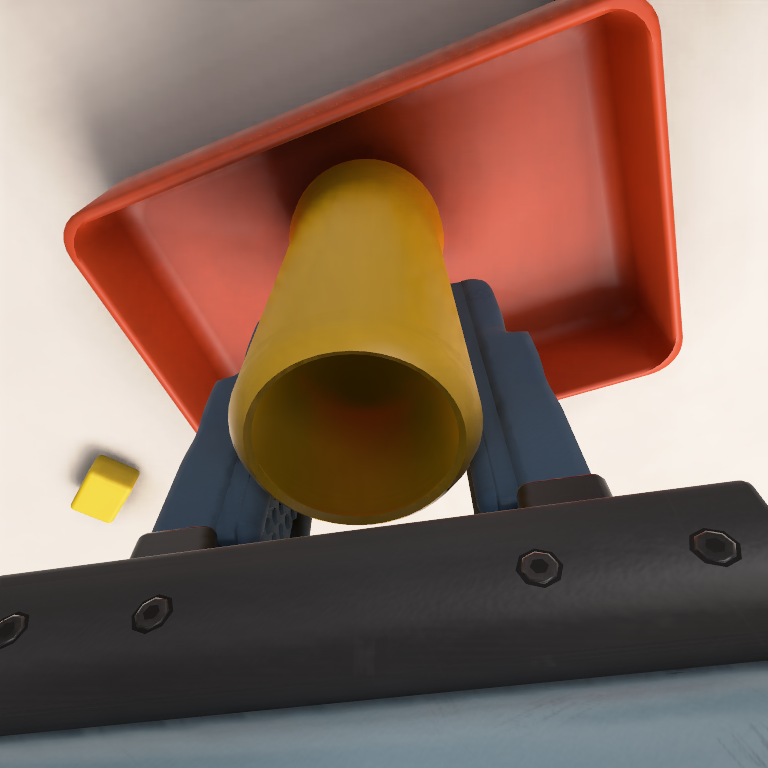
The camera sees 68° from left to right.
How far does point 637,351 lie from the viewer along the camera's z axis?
0.176 metres

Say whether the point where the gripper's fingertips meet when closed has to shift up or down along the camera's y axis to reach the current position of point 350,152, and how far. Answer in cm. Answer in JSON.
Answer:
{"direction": "up", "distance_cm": 5.5}

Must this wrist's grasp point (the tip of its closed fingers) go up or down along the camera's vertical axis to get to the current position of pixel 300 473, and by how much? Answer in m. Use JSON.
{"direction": "down", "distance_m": 0.027}

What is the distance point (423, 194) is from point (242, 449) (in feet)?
0.312

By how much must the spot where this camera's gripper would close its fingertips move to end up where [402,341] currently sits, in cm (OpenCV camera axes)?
(0.4, 0.5, -7.5)

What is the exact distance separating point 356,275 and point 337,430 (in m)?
0.038

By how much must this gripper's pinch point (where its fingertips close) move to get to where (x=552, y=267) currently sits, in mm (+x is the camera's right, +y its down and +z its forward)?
(56, -26, 31)

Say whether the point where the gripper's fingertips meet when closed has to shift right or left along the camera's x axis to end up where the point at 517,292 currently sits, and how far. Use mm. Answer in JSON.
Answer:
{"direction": "right", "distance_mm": 46}

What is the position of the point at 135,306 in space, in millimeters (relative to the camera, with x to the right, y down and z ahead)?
(-73, -23, 165)

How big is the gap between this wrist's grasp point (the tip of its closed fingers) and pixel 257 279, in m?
0.057

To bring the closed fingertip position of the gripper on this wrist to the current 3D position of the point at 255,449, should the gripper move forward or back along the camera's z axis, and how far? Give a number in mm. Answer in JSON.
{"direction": "back", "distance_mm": 60}

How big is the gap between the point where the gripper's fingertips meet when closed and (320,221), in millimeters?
41

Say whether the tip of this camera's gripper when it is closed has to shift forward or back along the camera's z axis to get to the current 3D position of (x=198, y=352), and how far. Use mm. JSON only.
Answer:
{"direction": "forward", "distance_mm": 40}

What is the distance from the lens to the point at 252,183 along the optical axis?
0.552 feet

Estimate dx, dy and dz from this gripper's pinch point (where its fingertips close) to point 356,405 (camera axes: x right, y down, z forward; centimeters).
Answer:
(-0.5, 1.6, -2.8)

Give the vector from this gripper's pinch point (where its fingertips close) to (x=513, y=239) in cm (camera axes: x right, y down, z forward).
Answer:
(4.2, -3.4, 2.5)

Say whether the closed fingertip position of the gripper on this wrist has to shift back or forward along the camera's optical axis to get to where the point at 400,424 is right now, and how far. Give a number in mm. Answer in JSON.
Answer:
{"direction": "back", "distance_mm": 37}

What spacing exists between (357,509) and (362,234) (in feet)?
0.168

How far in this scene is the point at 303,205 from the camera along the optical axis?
6.00 inches

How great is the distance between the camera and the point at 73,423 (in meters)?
0.224
